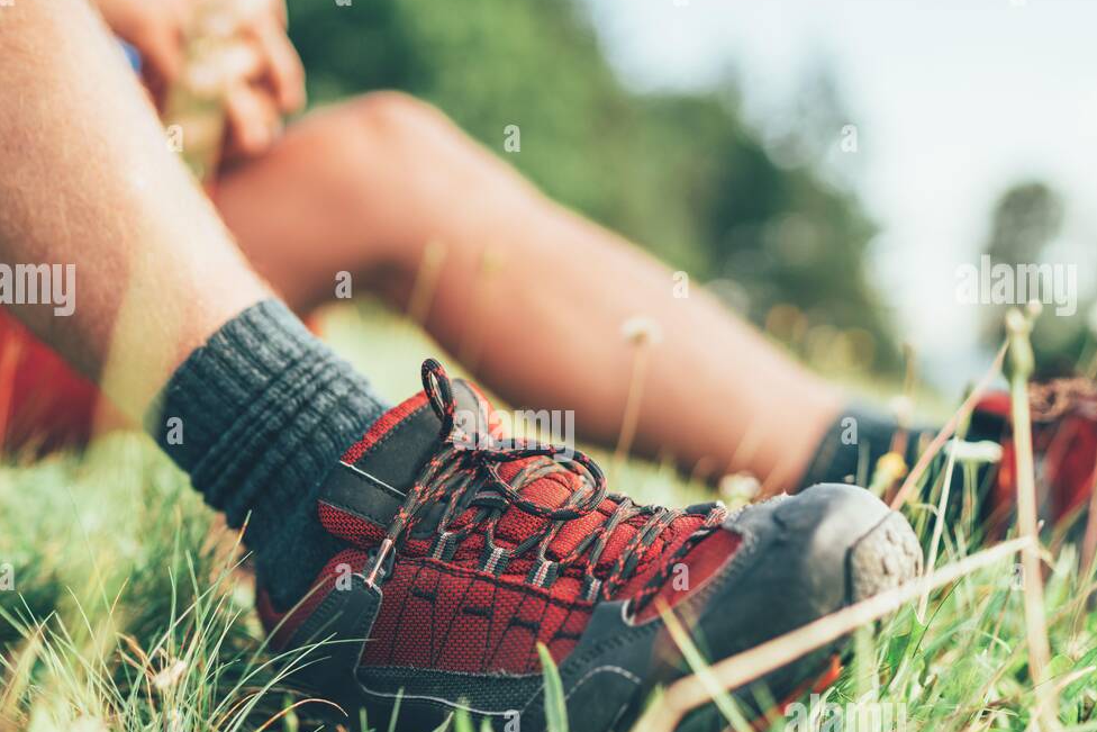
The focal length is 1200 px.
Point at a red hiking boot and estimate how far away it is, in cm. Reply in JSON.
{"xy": [553, 576], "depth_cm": 48.0}
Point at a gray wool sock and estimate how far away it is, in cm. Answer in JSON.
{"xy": [265, 435], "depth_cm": 50.9}
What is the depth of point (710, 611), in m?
0.434
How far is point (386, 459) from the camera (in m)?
0.500
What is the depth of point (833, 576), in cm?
42.3
